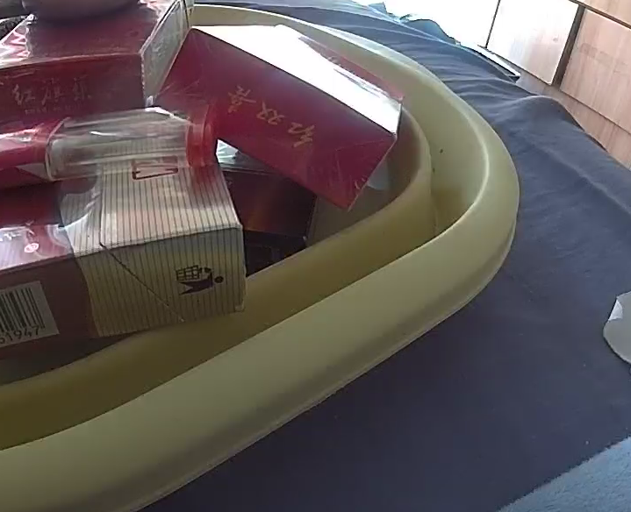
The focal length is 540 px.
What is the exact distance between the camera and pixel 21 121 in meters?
0.140

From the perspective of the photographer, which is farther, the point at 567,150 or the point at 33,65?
the point at 567,150

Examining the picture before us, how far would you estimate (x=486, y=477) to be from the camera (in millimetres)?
144

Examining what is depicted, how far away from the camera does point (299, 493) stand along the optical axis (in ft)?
0.448

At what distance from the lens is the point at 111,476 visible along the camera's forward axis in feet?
0.264

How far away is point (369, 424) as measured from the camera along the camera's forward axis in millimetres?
156

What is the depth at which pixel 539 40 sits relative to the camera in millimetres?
1693

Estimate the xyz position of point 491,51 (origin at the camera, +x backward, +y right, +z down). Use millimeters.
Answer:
(-1905, 654, -822)

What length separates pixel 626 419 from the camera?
0.162m

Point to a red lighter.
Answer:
(36, 160)

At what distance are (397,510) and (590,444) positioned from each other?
72 millimetres

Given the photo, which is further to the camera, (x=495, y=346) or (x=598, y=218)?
(x=598, y=218)

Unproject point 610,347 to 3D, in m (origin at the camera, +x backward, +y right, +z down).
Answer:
(-0.186, 0.115, 0.029)

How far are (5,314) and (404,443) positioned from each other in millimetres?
115

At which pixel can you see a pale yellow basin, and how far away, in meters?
[159,453], 0.085 meters

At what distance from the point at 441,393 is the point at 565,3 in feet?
6.063

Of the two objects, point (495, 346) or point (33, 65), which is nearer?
point (33, 65)

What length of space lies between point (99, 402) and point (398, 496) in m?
0.086

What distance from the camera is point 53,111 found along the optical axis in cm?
14.0
